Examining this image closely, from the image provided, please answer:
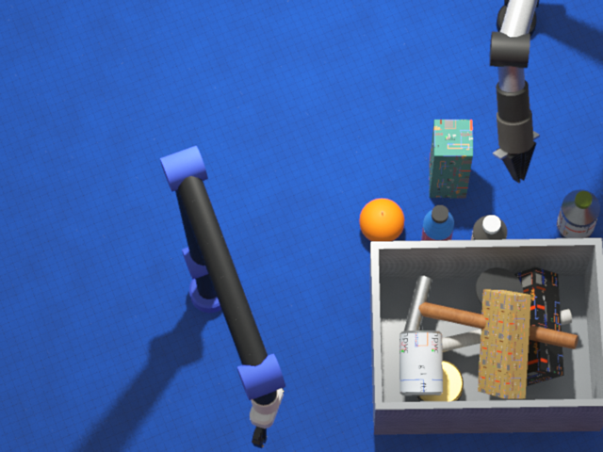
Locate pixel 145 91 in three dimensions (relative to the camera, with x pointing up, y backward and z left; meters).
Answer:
(0.253, -3.748, 0.294)

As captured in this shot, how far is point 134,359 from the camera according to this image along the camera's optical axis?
3564 millimetres

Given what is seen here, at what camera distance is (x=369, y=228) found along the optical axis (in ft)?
11.74

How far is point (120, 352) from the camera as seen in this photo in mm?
3569

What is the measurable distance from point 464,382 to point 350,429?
220mm

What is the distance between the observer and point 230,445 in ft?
11.50

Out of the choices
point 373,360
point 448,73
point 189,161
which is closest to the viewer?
point 189,161

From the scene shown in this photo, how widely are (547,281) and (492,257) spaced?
0.350 ft

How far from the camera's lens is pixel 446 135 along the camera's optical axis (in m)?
3.48

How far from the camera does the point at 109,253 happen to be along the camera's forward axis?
11.927ft

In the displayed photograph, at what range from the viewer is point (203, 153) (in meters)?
3.70

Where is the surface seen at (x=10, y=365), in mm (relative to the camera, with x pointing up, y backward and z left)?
(-251, -3564, 521)

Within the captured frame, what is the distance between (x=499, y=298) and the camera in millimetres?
3400

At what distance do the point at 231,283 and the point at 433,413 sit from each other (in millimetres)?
523

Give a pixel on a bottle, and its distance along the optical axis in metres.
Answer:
(438, 225), 3.496 metres

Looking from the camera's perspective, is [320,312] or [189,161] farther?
[320,312]

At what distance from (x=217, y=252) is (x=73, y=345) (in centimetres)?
61.6
